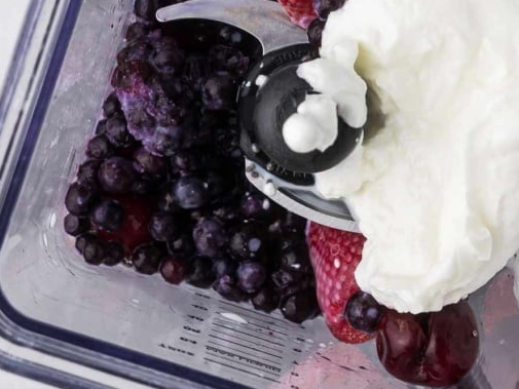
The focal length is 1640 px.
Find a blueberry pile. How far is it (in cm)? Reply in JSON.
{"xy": [190, 121], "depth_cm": 49.1}
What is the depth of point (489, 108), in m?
0.469
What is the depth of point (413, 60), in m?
0.469
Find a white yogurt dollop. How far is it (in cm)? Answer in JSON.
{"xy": [449, 109], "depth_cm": 47.6}
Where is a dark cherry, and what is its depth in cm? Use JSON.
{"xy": [429, 346], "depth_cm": 48.7}
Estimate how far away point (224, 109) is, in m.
0.494
